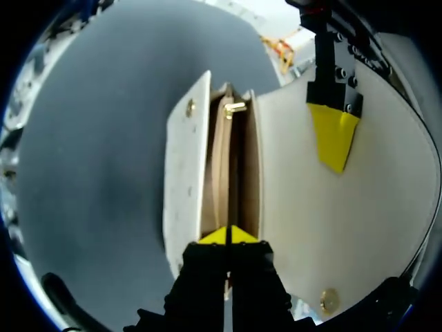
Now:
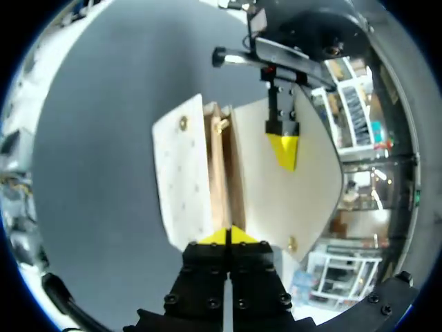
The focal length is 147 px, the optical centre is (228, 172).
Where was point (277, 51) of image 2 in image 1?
out of view
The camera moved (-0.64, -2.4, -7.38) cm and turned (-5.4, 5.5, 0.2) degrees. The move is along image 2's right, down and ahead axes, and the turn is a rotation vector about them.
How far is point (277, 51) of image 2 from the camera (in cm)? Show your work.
Same point in image 1: out of view, so can't triangulate
Depth by eye ≈ 8.8 cm
